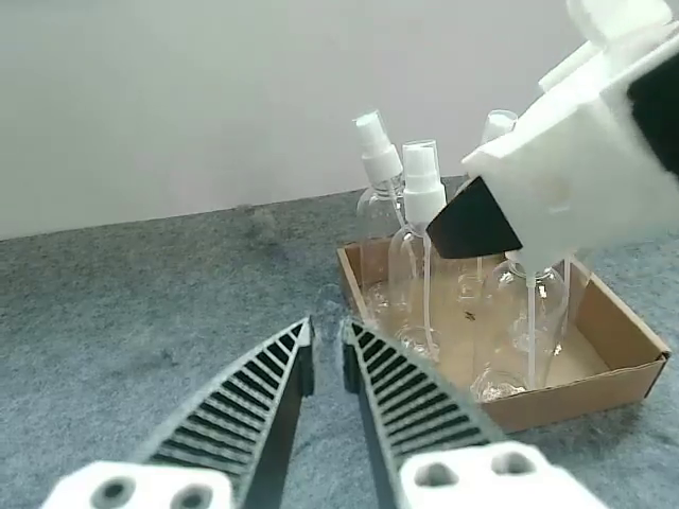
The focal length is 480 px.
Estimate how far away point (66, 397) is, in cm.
31.5
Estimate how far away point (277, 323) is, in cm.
35.7
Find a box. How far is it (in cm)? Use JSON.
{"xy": [611, 360], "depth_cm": 29.9}
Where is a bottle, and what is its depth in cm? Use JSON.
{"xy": [380, 204], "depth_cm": 31.3}
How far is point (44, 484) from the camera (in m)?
0.27
